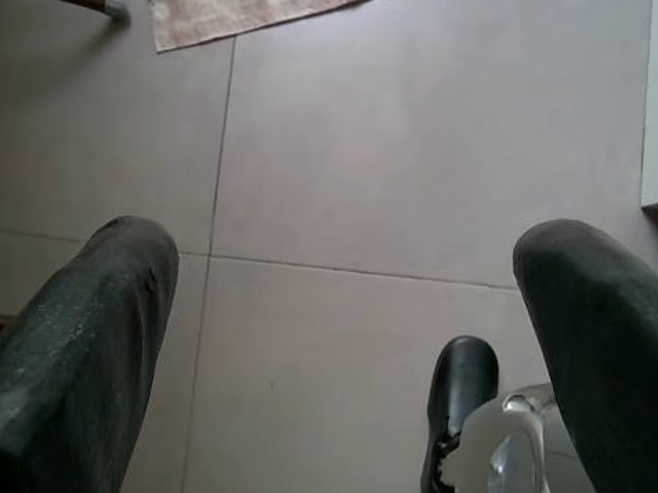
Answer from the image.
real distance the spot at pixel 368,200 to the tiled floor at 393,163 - 0.053 metres
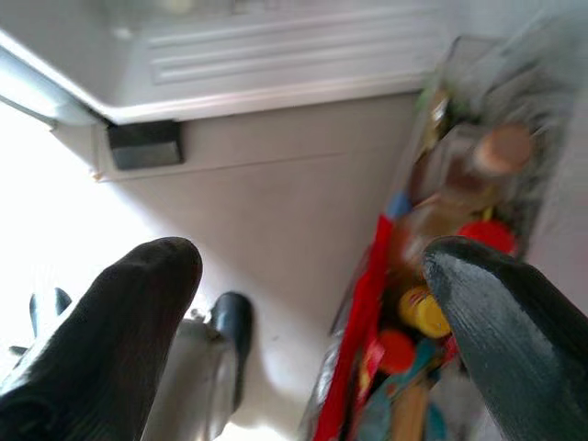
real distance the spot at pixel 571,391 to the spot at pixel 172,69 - 0.601 metres
